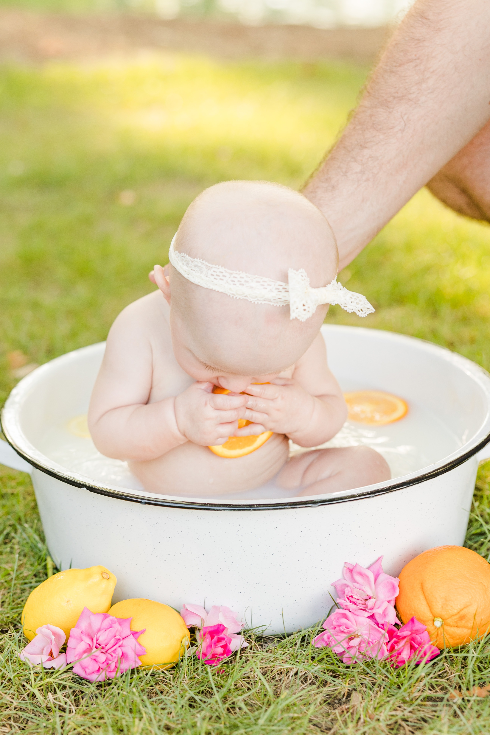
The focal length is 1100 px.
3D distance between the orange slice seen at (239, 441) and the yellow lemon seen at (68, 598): 0.20 m
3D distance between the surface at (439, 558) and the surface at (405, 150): 0.40 m
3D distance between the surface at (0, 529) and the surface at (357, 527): 0.37 m
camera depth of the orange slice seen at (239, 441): 0.96 m
